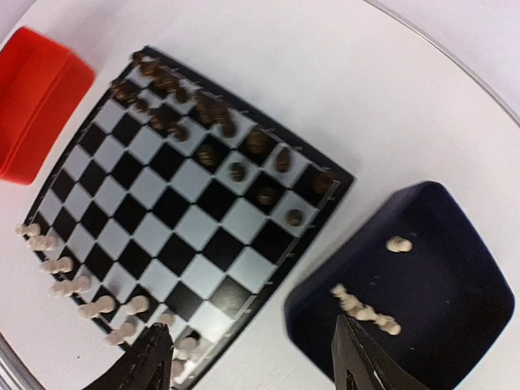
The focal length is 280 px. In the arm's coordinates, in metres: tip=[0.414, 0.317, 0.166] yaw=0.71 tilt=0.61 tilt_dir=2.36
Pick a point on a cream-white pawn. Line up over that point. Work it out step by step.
Cream-white pawn: pixel (106, 305)
Where the gripper would land: (262, 277)
Error right in the picture ≈ -0.155 m
Error up in the picture ≈ -0.032 m
Picture right, in the arm's axes = (cos(yaw), sin(yaw)) = (cos(0.71), sin(0.71)) = (0.758, 0.652)
Picture up, in the arm's axes = (-sin(yaw), cos(yaw)) = (-0.652, 0.758)
Move = error right × picture right + error up × picture up = -0.155 × (0.758, 0.652) + (-0.032) × (-0.652, 0.758) = (-0.097, -0.125) m
New position = tip + move = (0.414, 0.317) + (-0.097, -0.125) = (0.317, 0.192) m
Length of the move = √((-0.097)² + (-0.125)²) = 0.158 m
Lined up before moving (within 0.02 m)? 0.158 ≥ 0.02, so no
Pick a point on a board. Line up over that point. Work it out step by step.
Board: pixel (159, 225)
Where the gripper would land: (262, 277)
Error right in the picture ≈ -0.097 m
Error up in the picture ≈ 0.049 m
Picture right, in the arm's axes = (cos(yaw), sin(yaw)) = (cos(0.71), sin(0.71)) = (0.758, 0.652)
Picture up, in the arm's axes = (-sin(yaw), cos(yaw)) = (-0.652, 0.758)
Move = error right × picture right + error up × picture up = -0.097 × (0.758, 0.652) + 0.049 × (-0.652, 0.758) = (-0.105, -0.026) m
New position = tip + move = (0.414, 0.317) + (-0.105, -0.026) = (0.309, 0.291) m
Length of the move = √((-0.105)² + (-0.026)²) = 0.108 m
Lined up before moving (within 0.02 m)? 0.108 ≥ 0.02, so no
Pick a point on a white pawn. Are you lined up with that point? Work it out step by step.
White pawn: pixel (63, 264)
Where the gripper would land: (262, 277)
Error right in the picture ≈ -0.210 m
Error up in the picture ≈ 0.005 m
Picture right, in the arm's axes = (cos(yaw), sin(yaw)) = (cos(0.71), sin(0.71)) = (0.758, 0.652)
Picture up, in the arm's axes = (-sin(yaw), cos(yaw)) = (-0.652, 0.758)
Move = error right × picture right + error up × picture up = -0.210 × (0.758, 0.652) + 0.005 × (-0.652, 0.758) = (-0.162, -0.133) m
New position = tip + move = (0.414, 0.317) + (-0.162, -0.133) = (0.252, 0.184) m
Length of the move = √((-0.162)² + (-0.133)²) = 0.210 m
Lined up (within 0.02 m)? 0.210 ≥ 0.02, so no
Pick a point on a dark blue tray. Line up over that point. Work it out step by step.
Dark blue tray: pixel (447, 292)
Where the gripper would land: (262, 277)
Error right in the picture ≈ 0.201 m
Error up in the picture ≈ -0.036 m
Picture right, in the arm's axes = (cos(yaw), sin(yaw)) = (cos(0.71), sin(0.71)) = (0.758, 0.652)
Picture up, in the arm's axes = (-sin(yaw), cos(yaw)) = (-0.652, 0.758)
Move = error right × picture right + error up × picture up = 0.201 × (0.758, 0.652) + (-0.036) × (-0.652, 0.758) = (0.176, 0.104) m
New position = tip + move = (0.414, 0.317) + (0.176, 0.104) = (0.590, 0.421) m
Length of the move = √(0.176² + 0.104²) = 0.204 m
Lined up before moving (within 0.02 m)? 0.204 ≥ 0.02, so no
